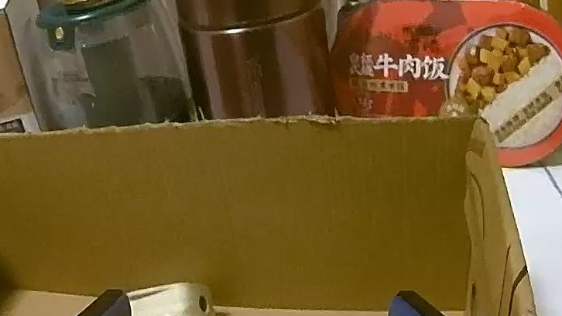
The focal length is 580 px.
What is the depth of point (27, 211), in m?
0.351
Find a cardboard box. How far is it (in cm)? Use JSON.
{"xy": [302, 222], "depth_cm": 30.8}
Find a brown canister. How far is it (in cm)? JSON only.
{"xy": [251, 16], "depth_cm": 40.7}
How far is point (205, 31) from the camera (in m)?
0.421
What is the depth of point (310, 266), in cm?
32.4
